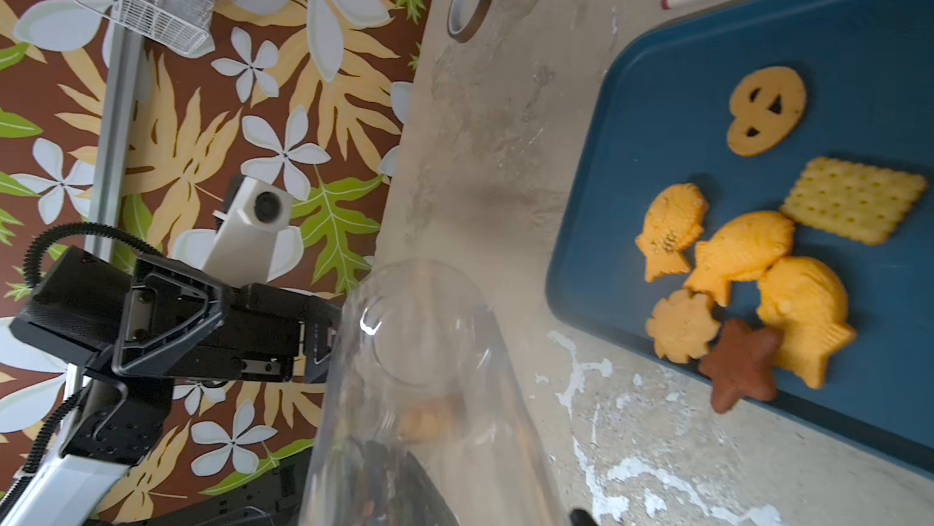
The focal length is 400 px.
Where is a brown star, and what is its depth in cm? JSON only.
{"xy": [738, 362], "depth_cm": 21.9}
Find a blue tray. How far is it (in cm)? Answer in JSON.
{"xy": [892, 35], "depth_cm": 20.2}
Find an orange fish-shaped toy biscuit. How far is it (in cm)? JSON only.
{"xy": [749, 243], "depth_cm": 22.9}
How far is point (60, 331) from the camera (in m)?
0.277
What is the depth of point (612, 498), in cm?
30.0
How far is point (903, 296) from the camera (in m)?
0.188
